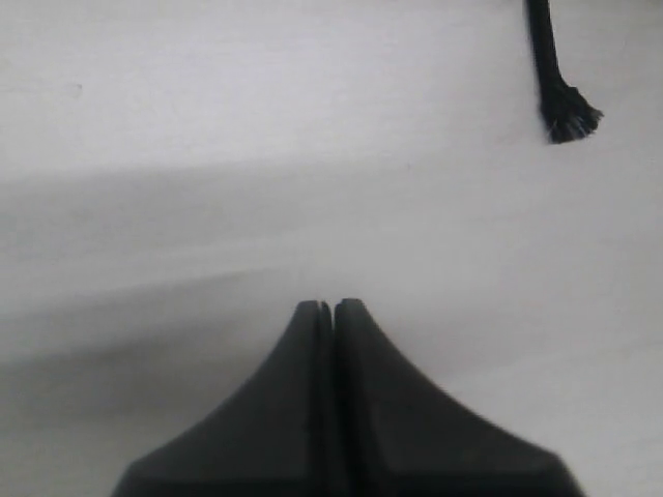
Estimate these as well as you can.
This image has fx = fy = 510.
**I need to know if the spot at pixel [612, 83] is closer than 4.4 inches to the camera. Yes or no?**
No

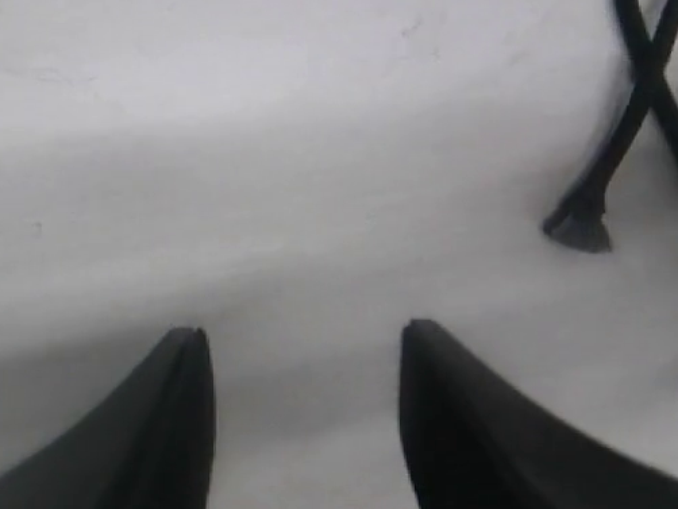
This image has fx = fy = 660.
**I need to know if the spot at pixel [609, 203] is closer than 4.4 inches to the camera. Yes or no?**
No

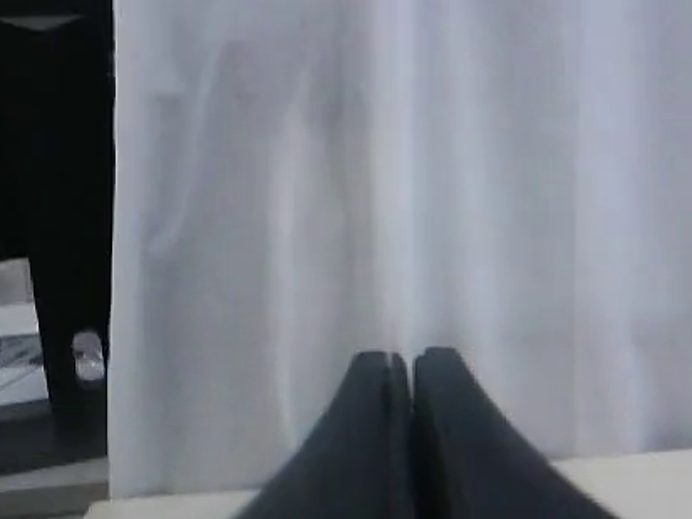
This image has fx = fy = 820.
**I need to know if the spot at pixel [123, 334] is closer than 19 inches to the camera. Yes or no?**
No

